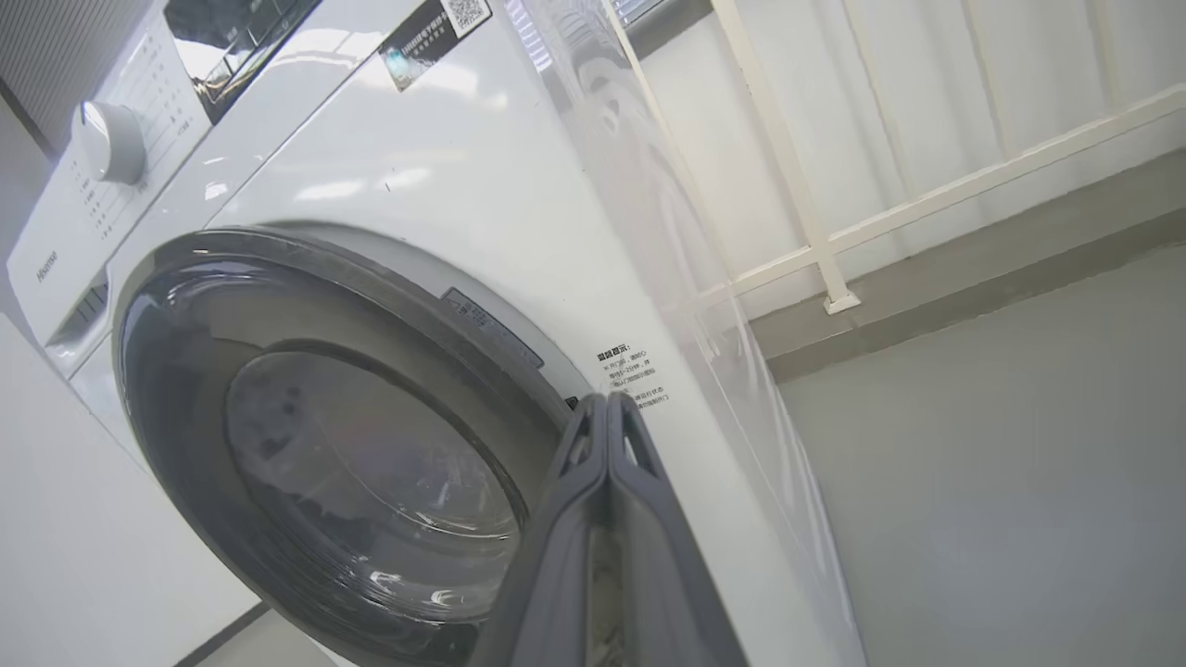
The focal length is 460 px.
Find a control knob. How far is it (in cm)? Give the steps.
Location: (106, 142)
Edge pixels: (110, 103), (115, 180)
Apparent size = √((115 − 110)² + (180 − 103)²) = 77 px
True size ≈ 4.9 cm
Depth = focal length × true size ÷ apparent size = 460 × 4.9 ÷ 77 = 29.3 cm
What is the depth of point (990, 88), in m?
0.754
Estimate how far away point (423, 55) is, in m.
0.217
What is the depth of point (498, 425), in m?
0.236
